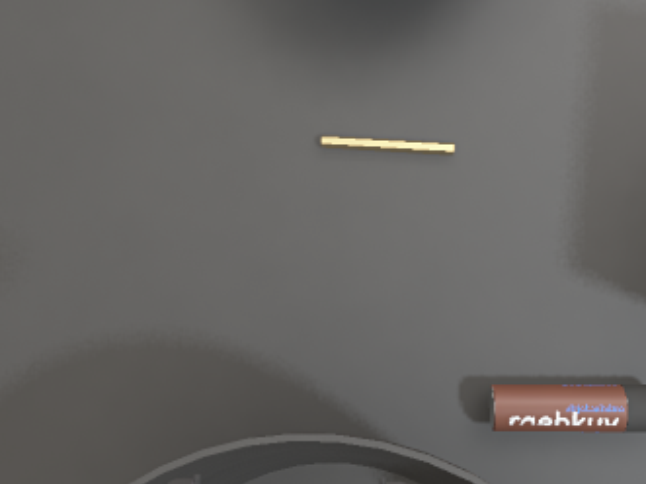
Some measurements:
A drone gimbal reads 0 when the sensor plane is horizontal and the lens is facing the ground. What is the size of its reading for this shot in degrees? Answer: approx. 7 degrees
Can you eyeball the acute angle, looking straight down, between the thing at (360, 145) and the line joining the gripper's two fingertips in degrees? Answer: approx. 4 degrees
